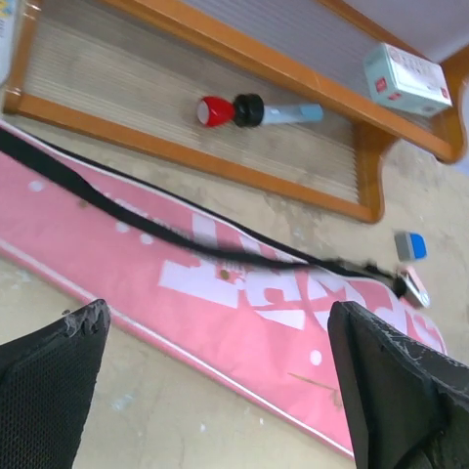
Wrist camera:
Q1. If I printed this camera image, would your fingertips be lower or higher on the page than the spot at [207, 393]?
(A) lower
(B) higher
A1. B

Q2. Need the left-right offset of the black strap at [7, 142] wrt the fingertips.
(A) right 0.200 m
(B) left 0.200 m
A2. B

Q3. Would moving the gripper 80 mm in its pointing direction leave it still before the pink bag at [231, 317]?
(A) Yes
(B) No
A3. A

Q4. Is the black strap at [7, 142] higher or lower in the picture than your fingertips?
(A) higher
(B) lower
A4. A

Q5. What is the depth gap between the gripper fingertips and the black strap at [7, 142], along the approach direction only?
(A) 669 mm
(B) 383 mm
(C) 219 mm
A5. C

